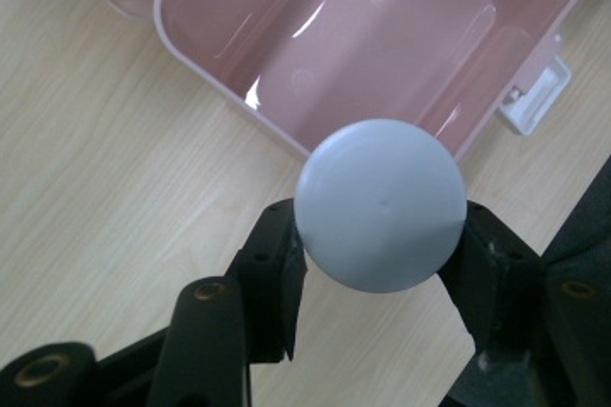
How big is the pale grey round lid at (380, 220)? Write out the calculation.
True span: about 4.0 cm
Endpoints: (380, 119), (380, 290)
Span in the image = 290 - 119 = 171 px
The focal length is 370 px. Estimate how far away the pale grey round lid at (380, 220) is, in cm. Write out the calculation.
Distance = focal length * true span / span in the image = 370 * 4.0 / 171 = 8.7 cm
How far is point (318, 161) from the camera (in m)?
0.08
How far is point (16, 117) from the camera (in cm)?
26.8
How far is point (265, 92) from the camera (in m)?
0.29
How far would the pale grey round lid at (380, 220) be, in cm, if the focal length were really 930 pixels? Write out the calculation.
Distance = focal length * true span / span in the image = 930 * 4.0 / 171 = 21.8 cm
